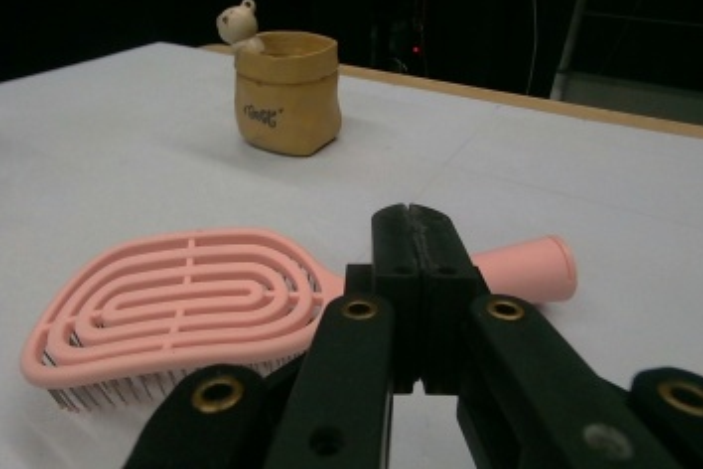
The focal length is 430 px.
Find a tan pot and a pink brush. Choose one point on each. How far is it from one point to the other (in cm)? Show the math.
Tan pot: pixel (286, 76), depth ≈ 29.9 cm
Pink brush: pixel (195, 299), depth ≈ 17.0 cm
Offset in the image plane ≈ 13.4 cm
Depth offset = 29.9 - 17.0 = 12.9 cm
Distance = √(offset in the image plane² + depth offset²) = √(13.4² + 12.9²) = 18.6 cm
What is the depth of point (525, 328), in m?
0.067
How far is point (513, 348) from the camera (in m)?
0.062
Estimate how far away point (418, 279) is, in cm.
7.9
